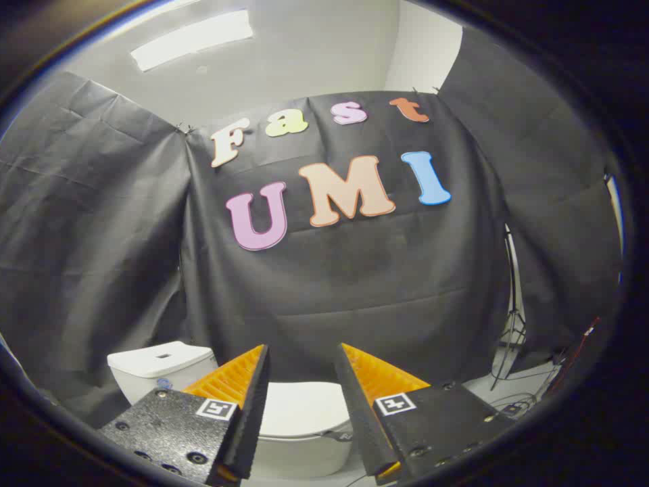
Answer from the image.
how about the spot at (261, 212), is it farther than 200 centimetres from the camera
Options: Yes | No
No
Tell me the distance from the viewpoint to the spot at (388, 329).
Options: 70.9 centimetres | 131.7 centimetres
70.9 centimetres
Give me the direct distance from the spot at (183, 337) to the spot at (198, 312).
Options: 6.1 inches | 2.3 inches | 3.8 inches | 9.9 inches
6.1 inches
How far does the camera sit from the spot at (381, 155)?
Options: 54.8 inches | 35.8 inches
35.8 inches
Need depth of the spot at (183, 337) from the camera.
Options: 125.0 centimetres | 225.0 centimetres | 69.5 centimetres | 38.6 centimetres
69.5 centimetres
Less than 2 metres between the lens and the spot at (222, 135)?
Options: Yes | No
Yes
